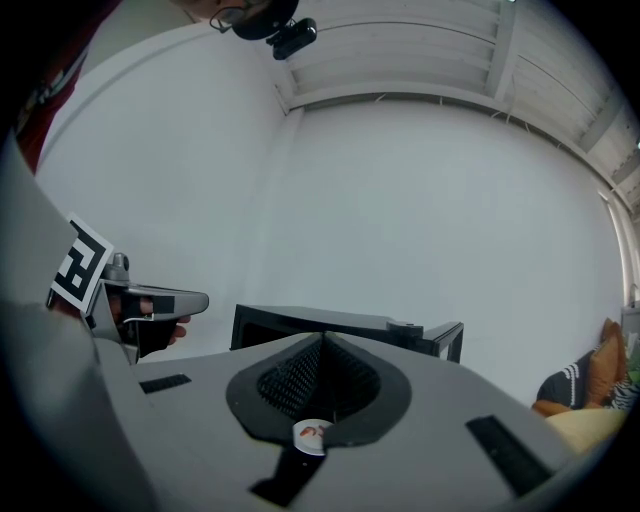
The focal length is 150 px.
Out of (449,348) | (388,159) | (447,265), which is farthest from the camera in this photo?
(388,159)

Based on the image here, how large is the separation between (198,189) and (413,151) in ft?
3.861

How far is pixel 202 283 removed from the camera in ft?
1.979

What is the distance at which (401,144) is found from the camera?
2.476ft

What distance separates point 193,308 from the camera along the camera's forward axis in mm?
161

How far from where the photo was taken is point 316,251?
2.364 ft

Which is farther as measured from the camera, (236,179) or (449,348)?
(236,179)

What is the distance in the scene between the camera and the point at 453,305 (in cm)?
47.9

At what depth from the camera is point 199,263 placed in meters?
0.588

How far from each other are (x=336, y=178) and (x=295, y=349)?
892mm

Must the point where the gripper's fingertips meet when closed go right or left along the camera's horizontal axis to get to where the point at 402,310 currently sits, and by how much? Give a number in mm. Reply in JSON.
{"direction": "right", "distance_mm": 327}

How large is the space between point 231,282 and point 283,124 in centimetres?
139.8

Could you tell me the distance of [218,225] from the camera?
0.679 metres

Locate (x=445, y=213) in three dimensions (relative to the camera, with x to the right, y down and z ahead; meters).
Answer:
(0.582, -0.205, 0.582)

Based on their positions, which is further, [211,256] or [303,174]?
[303,174]

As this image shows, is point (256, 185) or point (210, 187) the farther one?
point (256, 185)

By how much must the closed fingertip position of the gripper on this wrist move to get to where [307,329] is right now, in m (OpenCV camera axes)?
(-0.018, 0.072, 0.138)

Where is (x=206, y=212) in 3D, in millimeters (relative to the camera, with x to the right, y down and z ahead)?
(-553, -212, 603)

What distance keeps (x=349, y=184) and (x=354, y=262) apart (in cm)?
43.9

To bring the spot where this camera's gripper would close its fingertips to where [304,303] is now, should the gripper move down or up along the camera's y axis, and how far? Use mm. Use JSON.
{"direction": "down", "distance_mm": 160}

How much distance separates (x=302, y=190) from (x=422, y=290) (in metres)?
0.812

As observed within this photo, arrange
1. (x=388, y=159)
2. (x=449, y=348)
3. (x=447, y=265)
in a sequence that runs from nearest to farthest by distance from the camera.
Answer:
(x=449, y=348) → (x=447, y=265) → (x=388, y=159)

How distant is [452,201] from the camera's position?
1.913 feet

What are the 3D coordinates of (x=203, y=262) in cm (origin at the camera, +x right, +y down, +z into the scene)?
(-56.2, 2.7, 60.8)

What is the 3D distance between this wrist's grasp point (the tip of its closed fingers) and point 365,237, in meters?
0.615

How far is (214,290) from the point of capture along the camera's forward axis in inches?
26.17

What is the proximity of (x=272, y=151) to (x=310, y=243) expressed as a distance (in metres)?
0.855
